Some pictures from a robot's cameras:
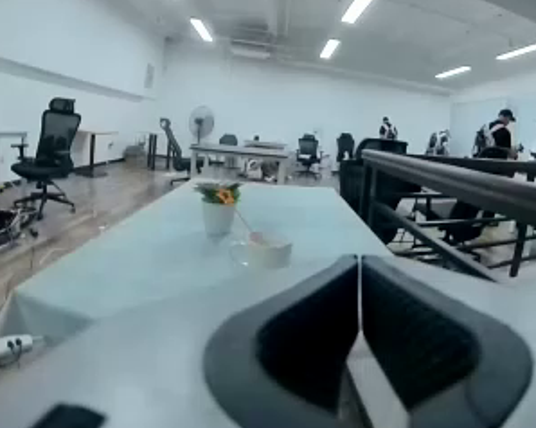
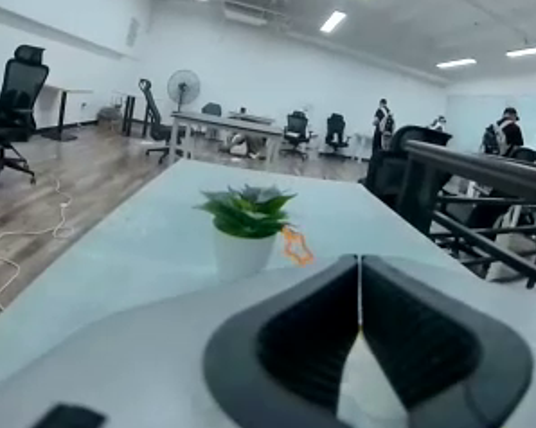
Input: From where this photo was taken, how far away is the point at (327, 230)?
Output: 71.4 centimeters.
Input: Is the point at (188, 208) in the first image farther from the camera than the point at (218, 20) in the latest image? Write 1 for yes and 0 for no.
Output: 0
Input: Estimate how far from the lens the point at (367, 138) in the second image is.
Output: 541.1 centimeters.
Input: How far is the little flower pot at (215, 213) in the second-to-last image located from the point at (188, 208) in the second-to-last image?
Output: 27.3 centimeters.
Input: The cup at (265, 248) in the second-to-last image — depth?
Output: 61.6 centimeters.
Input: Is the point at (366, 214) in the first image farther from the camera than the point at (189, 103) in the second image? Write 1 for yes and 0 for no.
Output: 0
